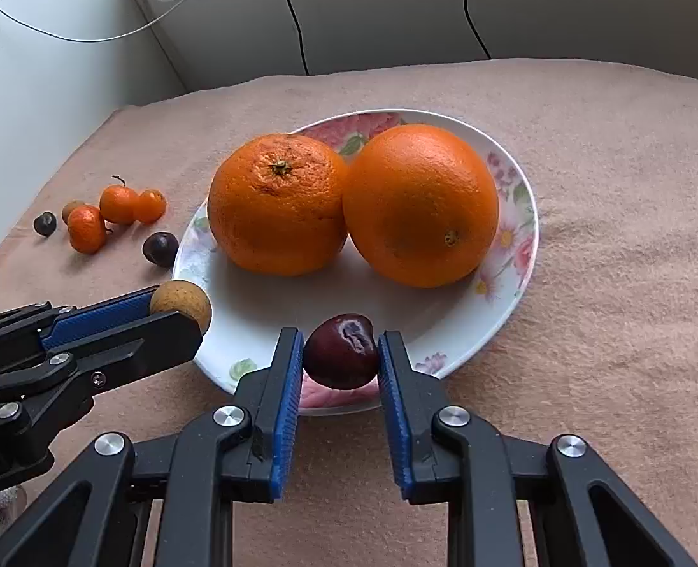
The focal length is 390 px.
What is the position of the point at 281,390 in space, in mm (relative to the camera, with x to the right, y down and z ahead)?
(-16, 26, 91)

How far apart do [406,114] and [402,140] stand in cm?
8.3

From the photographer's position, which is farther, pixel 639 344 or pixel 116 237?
pixel 116 237

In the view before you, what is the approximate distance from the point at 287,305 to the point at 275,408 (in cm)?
10.6

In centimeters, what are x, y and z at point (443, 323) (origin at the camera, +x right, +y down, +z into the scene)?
(3.7, 1.6, 15.0)

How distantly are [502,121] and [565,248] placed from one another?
11.1 centimetres

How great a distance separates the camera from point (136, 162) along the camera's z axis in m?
0.351

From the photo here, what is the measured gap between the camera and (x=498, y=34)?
0.357m

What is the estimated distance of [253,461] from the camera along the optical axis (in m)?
0.073

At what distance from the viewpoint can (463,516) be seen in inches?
2.26

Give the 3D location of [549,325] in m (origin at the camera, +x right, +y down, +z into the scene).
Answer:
(0.086, 0.020, 0.153)

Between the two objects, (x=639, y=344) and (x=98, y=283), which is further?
(x=98, y=283)

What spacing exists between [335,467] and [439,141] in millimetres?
134

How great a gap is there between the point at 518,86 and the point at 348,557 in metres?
0.310

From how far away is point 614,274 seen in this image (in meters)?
0.155

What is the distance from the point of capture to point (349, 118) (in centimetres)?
22.7

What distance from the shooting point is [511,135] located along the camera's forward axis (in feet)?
0.734

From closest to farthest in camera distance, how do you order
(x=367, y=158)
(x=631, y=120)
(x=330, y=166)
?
(x=367, y=158)
(x=330, y=166)
(x=631, y=120)

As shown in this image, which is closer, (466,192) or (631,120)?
(466,192)

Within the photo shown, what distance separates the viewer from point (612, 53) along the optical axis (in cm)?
31.9

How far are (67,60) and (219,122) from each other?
12.14 inches

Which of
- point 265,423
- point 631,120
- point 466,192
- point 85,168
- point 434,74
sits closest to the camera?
point 265,423

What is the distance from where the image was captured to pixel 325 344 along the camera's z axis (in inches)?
4.58
